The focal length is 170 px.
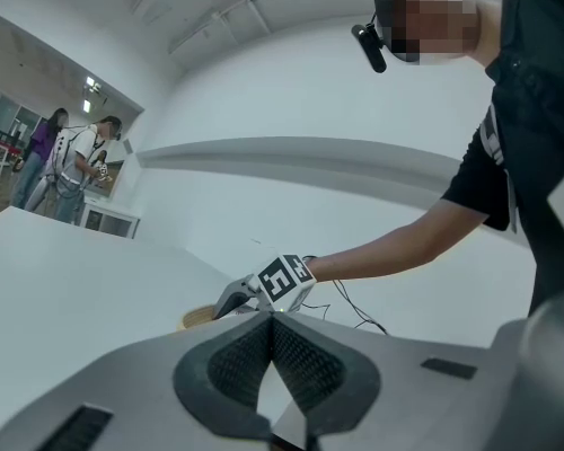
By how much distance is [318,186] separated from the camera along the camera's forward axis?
2.679 feet

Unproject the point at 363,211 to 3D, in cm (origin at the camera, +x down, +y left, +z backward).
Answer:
(-6.1, -35.7, -71.0)

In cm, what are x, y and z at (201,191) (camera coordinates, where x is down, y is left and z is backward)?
(-25.4, 58.7, -114.9)

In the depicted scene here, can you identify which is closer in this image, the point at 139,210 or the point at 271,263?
the point at 271,263

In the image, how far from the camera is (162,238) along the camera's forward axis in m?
1.212

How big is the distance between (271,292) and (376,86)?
99.6 cm

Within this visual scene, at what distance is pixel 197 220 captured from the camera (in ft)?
3.565

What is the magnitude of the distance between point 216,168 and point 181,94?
1.630m

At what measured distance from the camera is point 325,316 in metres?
0.657

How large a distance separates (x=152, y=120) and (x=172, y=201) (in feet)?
5.880

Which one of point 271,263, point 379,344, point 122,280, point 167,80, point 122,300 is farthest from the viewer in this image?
point 167,80

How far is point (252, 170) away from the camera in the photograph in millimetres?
1004

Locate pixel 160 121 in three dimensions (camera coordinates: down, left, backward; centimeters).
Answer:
(-135.3, 153.3, -166.6)

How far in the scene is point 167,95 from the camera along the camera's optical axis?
1.929 metres

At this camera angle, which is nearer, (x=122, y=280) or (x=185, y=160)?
(x=122, y=280)

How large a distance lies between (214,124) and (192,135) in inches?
9.74

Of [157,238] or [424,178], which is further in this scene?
[157,238]

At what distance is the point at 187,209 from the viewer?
1162 mm

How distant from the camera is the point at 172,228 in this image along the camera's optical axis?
3.898 ft

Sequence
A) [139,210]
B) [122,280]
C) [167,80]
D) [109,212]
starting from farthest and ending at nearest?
1. [167,80]
2. [139,210]
3. [109,212]
4. [122,280]

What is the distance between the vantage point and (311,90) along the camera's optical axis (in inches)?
30.65

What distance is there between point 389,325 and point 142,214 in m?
2.169

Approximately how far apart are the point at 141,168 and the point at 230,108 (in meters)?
1.802
